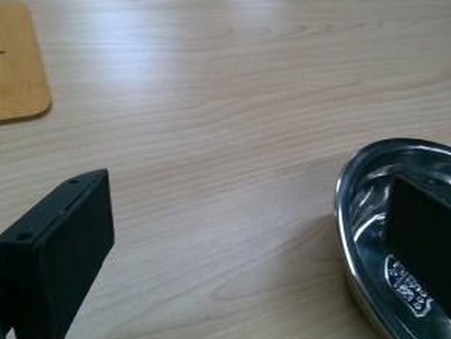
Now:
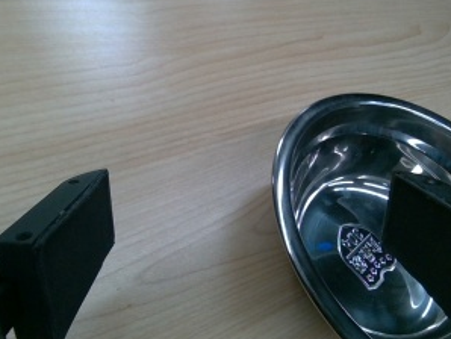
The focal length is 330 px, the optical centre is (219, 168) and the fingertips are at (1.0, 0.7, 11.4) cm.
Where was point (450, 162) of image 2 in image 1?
out of view
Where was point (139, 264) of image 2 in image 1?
[214, 282]
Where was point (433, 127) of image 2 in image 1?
out of view
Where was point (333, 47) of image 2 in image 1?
[371, 91]
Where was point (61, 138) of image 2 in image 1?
[142, 171]
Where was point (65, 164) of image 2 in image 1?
[148, 193]
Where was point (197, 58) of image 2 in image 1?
[251, 101]
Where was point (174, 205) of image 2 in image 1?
[240, 232]
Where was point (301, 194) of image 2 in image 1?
[352, 225]
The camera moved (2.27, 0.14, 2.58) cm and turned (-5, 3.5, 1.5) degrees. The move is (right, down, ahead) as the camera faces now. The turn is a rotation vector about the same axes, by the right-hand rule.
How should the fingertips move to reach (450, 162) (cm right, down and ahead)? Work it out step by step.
Same point in image 1: out of view, so can't triangulate
Estimated depth ≈ 17.3 cm
Right of the camera = (x - centre x) * depth / focal length = (450 - 219) * 17.3 / 330 = 12.1 cm
Down from the camera = (y - centre y) * depth / focal length = (162 - 168) * 17.3 / 330 = -0.3 cm
From the fingertips = (right, down, depth) - fingertips = (12.1, -0.3, 17.3) - (1.0, 0.7, 11.4) = (11.1, -1.0, 5.9) cm
Between the fingers? no
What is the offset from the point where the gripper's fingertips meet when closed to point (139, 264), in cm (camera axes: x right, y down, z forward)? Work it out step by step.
Same point in image 1: (214, 282)
Lens distortion: small
With the camera's turn undone = (214, 282) rotated by (5, -3.5, -1.5) degrees = (197, 251)
Parallax in x = 197 - 139 = 58 px
Pixels from centre = 197 - 219 = -22 px
Depth = (focal length * move right - pixels from centre * move ahead) / parallax = (330 * 2.27 - (-22) * 2.58) / 58 = (749.1 - (-56.76)) / 58 = 805.86 / 58 = 13.9 cm
Right of the camera = (x - centre x) * depth / focal length = (139 - 219) * 13.9 / 330 = -3.4 cm
Down from the camera = (y - centre y) * depth / focal length = (264 - 168) * 13.9 / 330 = 4.0 cm
From the fingertips = (right, down, depth) - fingertips = (-3.4, 4.0, 13.9) - (1.0, 0.7, 11.4) = (-4.4, 3.3, 2.5) cm
Between the fingers? no
